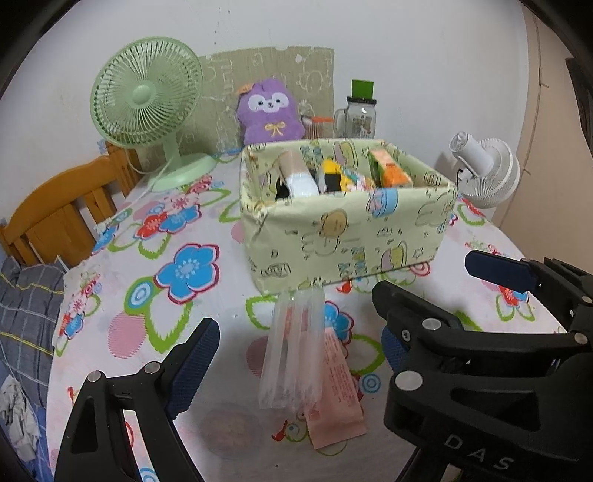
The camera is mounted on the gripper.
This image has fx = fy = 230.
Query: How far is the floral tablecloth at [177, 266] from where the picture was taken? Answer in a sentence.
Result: Seen from the camera, the floral tablecloth at [177, 266] lies at a depth of 244 millimetres.
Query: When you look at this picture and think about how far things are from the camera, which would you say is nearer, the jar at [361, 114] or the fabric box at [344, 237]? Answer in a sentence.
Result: Depth-wise, of the jar at [361, 114] and the fabric box at [344, 237], the nearer is the fabric box.
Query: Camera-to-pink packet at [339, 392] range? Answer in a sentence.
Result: The distance from the camera to the pink packet at [339, 392] is 140 millimetres.
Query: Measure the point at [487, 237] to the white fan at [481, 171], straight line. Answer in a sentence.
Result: A string stretched from the point at [487, 237] to the white fan at [481, 171] would measure 490 millimetres.
